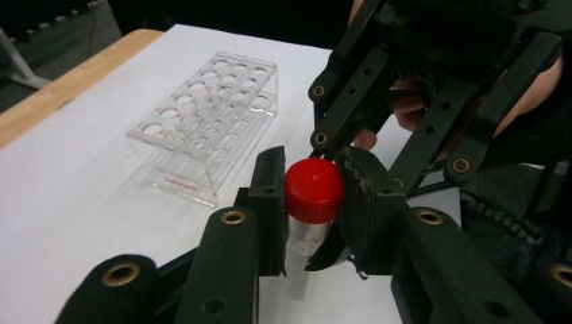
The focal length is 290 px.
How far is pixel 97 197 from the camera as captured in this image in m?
0.295

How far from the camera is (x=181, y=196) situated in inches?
11.70

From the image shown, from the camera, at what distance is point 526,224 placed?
0.314 meters

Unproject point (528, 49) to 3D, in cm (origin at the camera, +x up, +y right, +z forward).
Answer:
(3.7, 7.9, 9.5)

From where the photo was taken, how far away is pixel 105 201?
292mm

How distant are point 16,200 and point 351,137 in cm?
34.1

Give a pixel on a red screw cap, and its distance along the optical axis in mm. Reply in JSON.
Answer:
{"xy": [312, 189], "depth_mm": 97}

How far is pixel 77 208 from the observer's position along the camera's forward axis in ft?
0.939

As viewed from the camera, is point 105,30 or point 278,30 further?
point 105,30

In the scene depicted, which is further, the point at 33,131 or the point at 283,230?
the point at 33,131

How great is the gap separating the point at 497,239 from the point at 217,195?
296 millimetres

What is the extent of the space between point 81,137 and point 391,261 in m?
0.395

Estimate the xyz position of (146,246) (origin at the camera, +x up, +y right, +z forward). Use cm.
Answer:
(-7.5, -12.5, 26.1)

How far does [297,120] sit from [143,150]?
0.184 metres

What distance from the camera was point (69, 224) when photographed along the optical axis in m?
0.274

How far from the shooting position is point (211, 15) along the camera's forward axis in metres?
1.114

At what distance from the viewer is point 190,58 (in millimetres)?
475

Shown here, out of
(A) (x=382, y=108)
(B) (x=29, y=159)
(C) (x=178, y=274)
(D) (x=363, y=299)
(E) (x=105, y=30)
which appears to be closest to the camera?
(C) (x=178, y=274)
